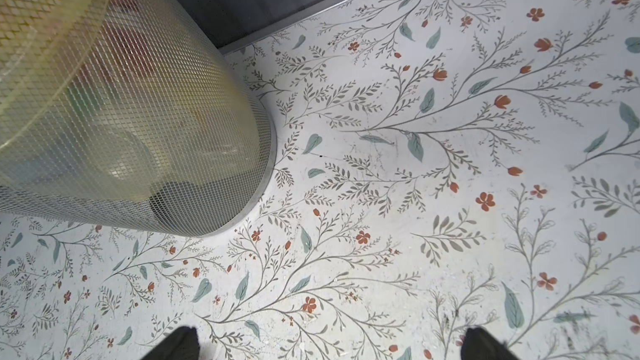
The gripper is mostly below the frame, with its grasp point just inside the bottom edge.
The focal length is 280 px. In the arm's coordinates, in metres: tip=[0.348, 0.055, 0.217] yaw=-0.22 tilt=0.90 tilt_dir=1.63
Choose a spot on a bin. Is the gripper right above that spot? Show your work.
Bin: pixel (95, 88)
Spot straight below the gripper: (404, 321)
Error right in the picture: about -0.156 m
Error up in the picture: about 0.130 m
Picture right, in the arm's axes = (cos(yaw), sin(yaw)) = (cos(-0.22), sin(-0.22)) = (0.976, -0.218)
Picture up, in the arm's axes = (-sin(yaw), cos(yaw)) = (0.218, 0.976)
Move = error right * picture right + error up * picture up = -0.156 * (0.976, -0.218) + 0.130 * (0.218, 0.976) = (-0.124, 0.161) m
New position = tip + move = (0.348, 0.055) + (-0.124, 0.161) = (0.224, 0.216) m
Length of the move = sqrt((-0.124)^2 + 0.161^2) = 0.203 m
Lined up (within 0.02 m)? 0.203 >= 0.02, so no
